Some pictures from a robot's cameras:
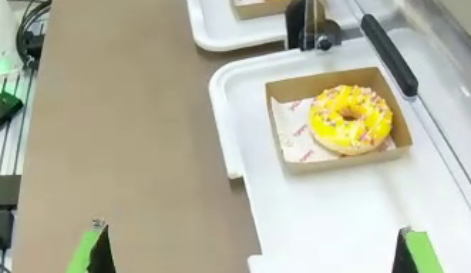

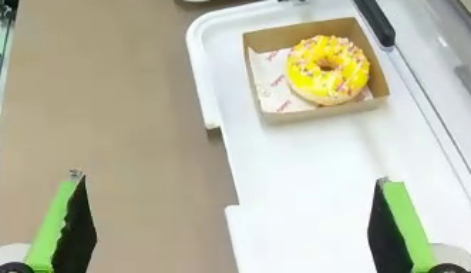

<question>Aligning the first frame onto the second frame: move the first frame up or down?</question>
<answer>up</answer>
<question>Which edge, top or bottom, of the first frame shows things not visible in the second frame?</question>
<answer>top</answer>
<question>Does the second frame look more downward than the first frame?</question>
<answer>yes</answer>
